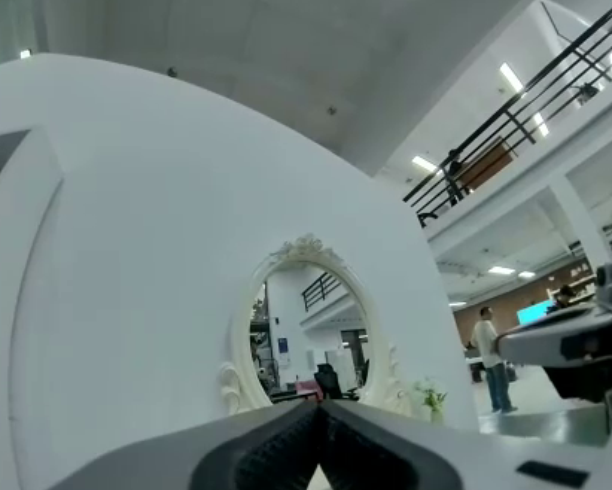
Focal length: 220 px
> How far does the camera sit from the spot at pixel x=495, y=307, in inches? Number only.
231.3
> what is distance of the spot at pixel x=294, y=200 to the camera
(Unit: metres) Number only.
1.031
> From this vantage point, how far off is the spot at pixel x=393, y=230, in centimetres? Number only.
124.3
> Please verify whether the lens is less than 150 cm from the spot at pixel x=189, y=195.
Yep.
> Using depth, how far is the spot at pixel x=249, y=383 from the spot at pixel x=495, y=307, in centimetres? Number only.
852.5
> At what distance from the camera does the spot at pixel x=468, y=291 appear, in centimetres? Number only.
578.0
